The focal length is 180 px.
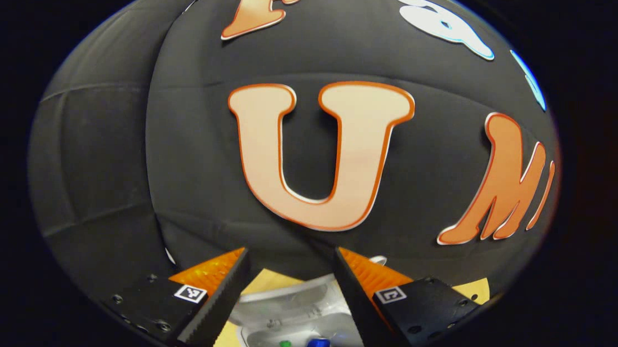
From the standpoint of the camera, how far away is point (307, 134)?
0.32 metres

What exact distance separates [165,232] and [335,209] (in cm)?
59.3

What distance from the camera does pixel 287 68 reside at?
285 mm

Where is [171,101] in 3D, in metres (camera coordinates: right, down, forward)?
(-0.380, -0.231, 0.342)

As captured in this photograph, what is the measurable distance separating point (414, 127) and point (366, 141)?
105mm

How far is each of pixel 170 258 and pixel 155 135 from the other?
0.55 meters

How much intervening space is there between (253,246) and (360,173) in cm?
36.7

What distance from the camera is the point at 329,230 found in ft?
1.12

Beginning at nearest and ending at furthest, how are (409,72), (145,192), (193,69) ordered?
(409,72) < (193,69) < (145,192)

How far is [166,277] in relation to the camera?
405 millimetres

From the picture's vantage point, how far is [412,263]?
13.36 inches

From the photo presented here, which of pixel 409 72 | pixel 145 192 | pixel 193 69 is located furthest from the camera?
pixel 145 192

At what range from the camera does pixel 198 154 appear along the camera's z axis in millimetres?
385

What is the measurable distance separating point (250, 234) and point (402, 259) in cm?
40.0

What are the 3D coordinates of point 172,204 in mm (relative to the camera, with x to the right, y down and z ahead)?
(-412, 111, 413)

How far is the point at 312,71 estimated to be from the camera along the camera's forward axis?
0.906ft

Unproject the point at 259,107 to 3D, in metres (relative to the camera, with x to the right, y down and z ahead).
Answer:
(-0.096, -0.148, 0.318)

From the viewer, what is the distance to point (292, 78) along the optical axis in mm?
289

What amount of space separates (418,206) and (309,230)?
24.1 centimetres

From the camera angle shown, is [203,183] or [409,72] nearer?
[409,72]

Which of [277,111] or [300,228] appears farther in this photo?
[300,228]

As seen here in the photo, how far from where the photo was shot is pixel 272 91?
301 mm

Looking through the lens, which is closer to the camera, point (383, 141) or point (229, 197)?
point (383, 141)
